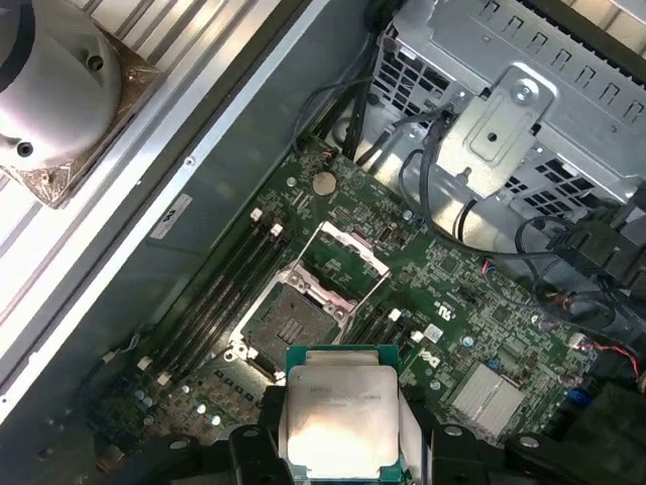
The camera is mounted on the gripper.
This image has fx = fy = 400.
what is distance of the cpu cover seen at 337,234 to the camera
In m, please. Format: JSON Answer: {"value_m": 0.326}
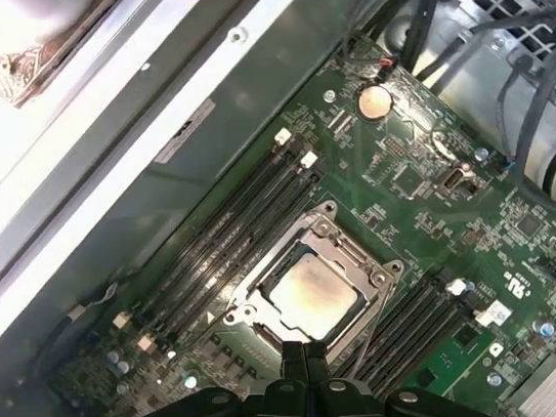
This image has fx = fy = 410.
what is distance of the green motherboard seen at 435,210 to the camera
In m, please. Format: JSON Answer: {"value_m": 0.252}
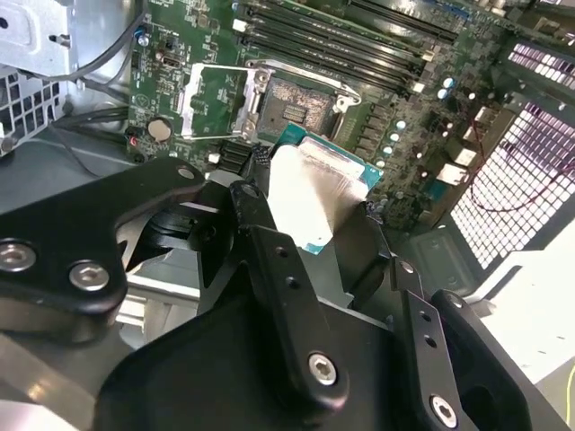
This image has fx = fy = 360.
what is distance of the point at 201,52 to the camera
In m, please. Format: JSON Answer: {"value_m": 0.289}
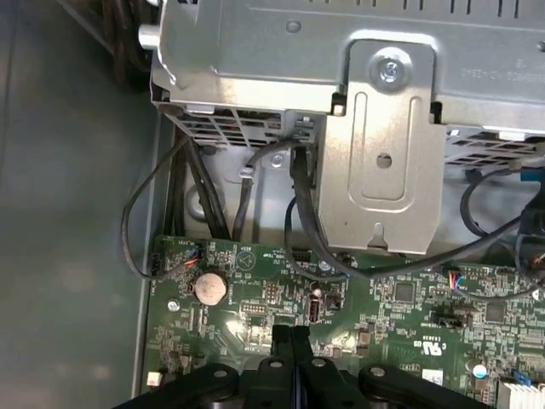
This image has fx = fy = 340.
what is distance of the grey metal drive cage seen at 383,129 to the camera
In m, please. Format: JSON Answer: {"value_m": 0.134}
